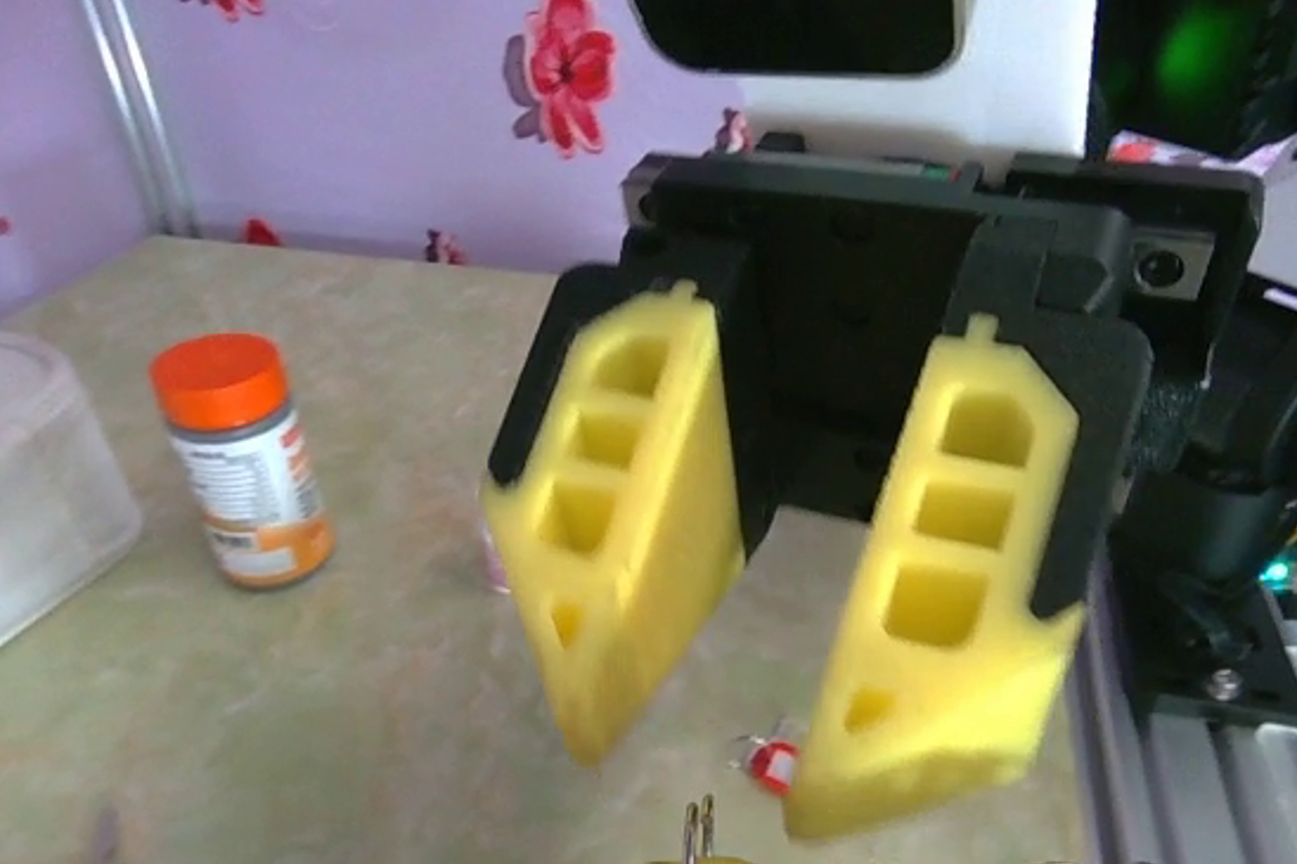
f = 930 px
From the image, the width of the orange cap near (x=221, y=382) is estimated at 4.8 cm.
